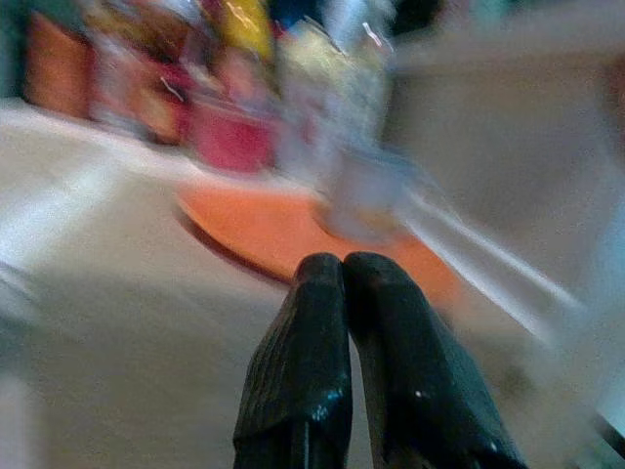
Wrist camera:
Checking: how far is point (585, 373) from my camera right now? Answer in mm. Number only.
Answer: 294
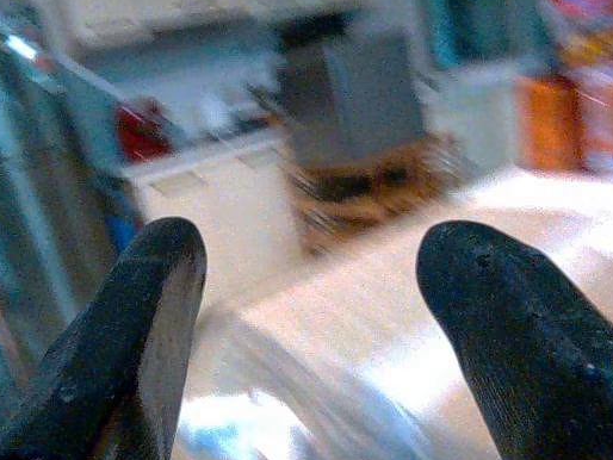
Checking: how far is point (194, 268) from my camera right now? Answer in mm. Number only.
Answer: 92
